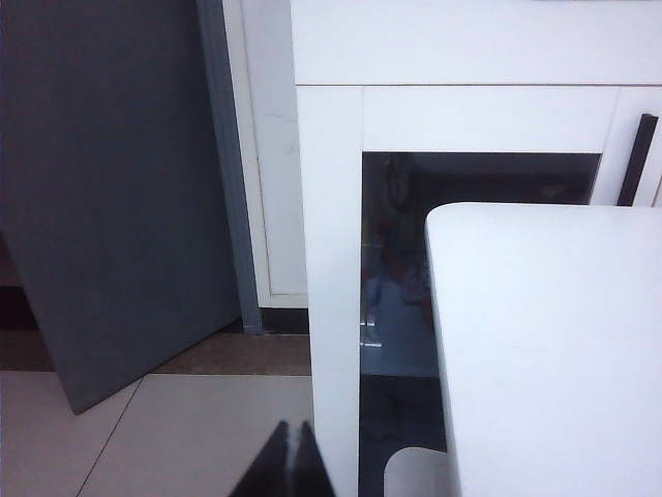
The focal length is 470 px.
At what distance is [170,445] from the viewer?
1118 millimetres

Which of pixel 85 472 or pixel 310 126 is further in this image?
pixel 85 472

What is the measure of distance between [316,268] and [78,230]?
0.743 meters

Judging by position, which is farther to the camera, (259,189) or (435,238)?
(259,189)

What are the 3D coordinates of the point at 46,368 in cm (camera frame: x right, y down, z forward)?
(-83.7, 33.7, 134.4)

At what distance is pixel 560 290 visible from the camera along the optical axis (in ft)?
1.161

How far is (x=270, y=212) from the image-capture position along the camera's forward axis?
4.654 feet

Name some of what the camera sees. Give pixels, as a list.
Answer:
- grey door (115,187)

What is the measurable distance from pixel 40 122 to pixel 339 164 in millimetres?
752

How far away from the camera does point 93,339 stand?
1.185 meters

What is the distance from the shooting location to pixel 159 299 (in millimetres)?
1309

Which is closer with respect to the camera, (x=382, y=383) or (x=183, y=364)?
(x=382, y=383)

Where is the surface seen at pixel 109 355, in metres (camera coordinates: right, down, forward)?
(-0.601, 0.276, 1.230)

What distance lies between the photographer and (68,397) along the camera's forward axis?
1.171 metres

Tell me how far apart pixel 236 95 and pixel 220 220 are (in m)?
0.365

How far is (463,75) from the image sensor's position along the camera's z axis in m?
0.478

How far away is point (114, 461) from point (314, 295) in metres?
0.783

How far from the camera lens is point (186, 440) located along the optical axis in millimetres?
1131
